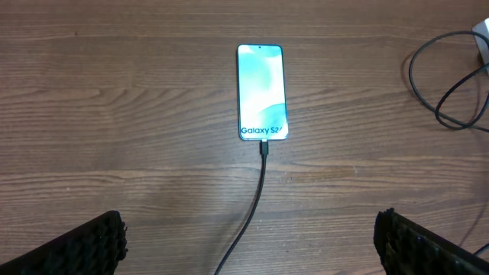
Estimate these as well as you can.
the phone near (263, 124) less than 60 cm from the end effector fingertips Answer: Yes.
